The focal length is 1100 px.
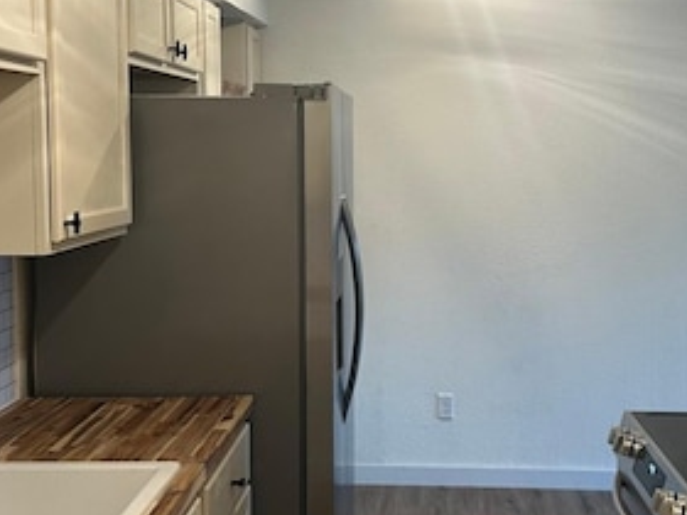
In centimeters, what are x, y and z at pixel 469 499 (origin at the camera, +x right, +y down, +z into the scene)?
(56, 106, 483)

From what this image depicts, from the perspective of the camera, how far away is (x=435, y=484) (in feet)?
16.4

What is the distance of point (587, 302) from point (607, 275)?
0.15m

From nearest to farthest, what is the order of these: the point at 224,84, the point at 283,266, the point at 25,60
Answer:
the point at 25,60 < the point at 283,266 < the point at 224,84

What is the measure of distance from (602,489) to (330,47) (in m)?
2.31

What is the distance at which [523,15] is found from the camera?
15.5 ft

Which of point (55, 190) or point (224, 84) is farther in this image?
point (224, 84)

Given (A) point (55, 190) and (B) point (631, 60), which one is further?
(B) point (631, 60)

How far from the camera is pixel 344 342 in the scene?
3.25 m

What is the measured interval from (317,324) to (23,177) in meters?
1.02

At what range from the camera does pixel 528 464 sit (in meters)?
4.95

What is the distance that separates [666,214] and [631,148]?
0.33m

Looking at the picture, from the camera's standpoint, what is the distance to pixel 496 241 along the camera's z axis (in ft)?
15.9

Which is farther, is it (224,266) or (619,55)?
(619,55)

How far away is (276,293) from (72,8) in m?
0.97

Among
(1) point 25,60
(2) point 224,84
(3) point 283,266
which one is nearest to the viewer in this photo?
(1) point 25,60

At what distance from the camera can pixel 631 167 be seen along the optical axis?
15.6ft

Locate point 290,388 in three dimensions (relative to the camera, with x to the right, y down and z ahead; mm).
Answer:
(-142, 358, 3011)

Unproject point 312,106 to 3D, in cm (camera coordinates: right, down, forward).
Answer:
(-8, -40, 295)

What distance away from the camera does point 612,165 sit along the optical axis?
15.6ft

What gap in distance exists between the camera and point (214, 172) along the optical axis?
297 cm

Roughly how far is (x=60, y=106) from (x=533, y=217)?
289 cm

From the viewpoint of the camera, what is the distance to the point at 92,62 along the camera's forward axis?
8.20 ft
